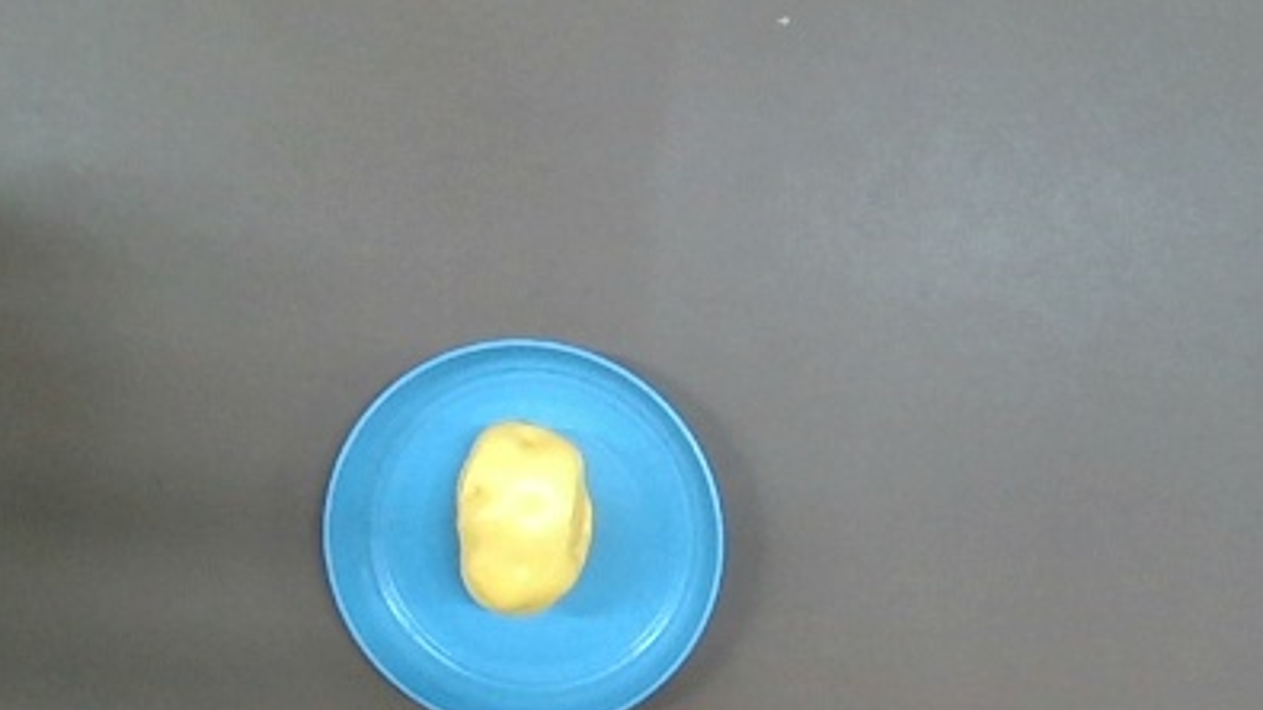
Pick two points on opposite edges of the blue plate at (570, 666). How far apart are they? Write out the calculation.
Real size ~ 19.8 cm
Opposite edges: (324, 537), (724, 537)
Size in pixels = 724 - 324 = 400 px
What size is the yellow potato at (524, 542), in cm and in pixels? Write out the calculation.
Real size ~ 9.1 cm
Opposite edges: (524, 423), (524, 612)
Size in pixels = 612 - 423 = 189 px
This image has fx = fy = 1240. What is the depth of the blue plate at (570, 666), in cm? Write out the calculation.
Depth = focal length * real size / size in pixels = 1240 * 19.8 / 400 = 61.4 cm
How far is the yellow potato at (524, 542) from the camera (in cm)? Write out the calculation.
Depth = focal length * real size / size in pixels = 1240 * 9.1 / 189 = 59.7 cm
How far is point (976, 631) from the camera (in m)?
0.644
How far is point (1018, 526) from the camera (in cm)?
63.5
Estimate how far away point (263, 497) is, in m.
0.633
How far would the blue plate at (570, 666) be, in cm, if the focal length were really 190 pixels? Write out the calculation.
Depth = focal length * real size / size in pixels = 190 * 19.8 / 400 = 9.4 cm
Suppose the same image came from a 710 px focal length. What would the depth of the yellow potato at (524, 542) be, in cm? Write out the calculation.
Depth = focal length * real size / size in pixels = 710 * 9.1 / 189 = 34.2 cm
